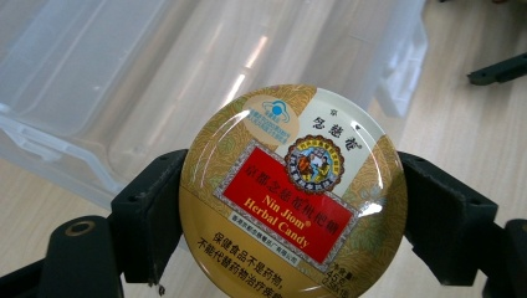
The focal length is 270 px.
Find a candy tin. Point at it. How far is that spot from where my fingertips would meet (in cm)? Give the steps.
Where the fingertips would meet: at (286, 167), depth ≈ 11.4 cm
Candy tin: at (293, 186), depth ≈ 7.9 cm
Ahead = object depth - fingertip depth = 7.9 - 11.4 = -3.5 cm
Right of the fingertips ≈ -0.1 cm
Down from the fingertips ≈ 0.4 cm
Distance = √(ahead² + right² + down²) = √((-3.5)² + (-0.1)² + 0.4²) = 3.5 cm
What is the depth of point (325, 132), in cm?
8.1
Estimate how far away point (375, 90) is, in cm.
16.5
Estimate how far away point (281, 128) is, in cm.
8.1
